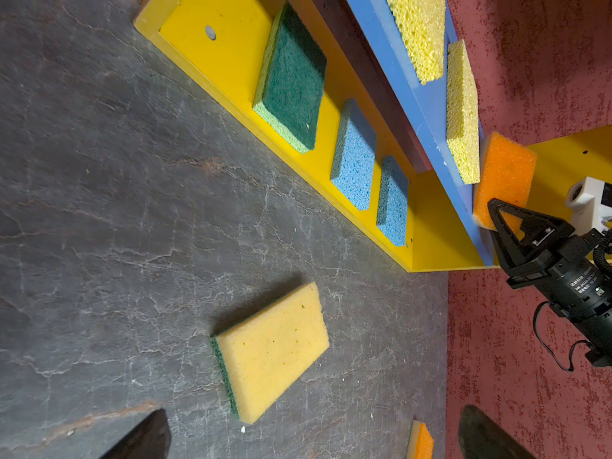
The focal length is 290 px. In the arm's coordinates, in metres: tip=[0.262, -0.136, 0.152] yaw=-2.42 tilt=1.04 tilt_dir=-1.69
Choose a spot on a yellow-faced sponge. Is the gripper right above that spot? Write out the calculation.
Yellow-faced sponge: at (273, 350)
Where the gripper would land: (125, 368)
Offset right in the picture ≈ 0.106 m
Offset up in the picture ≈ 0.000 m
Picture right, in the arm's axes = (cos(yaw), sin(yaw)) = (cos(-2.42), sin(-2.42)) = (-0.751, -0.661)
Picture up, in the arm's axes = (-sin(yaw), cos(yaw)) = (0.661, -0.751)
Move = offset right · picture right + offset up · picture up = 0.106 · (-0.751, -0.661) + 0.000 · (0.661, -0.751) = (-0.080, -0.070) m
Target = tip + move = (0.262, -0.136) + (-0.080, -0.070) = (0.182, -0.206) m
Length of the move = √((-0.080)² + (-0.070)²) = 0.106 m
Lined up (within 0.02 m)? 0.106 ≥ 0.02, so no
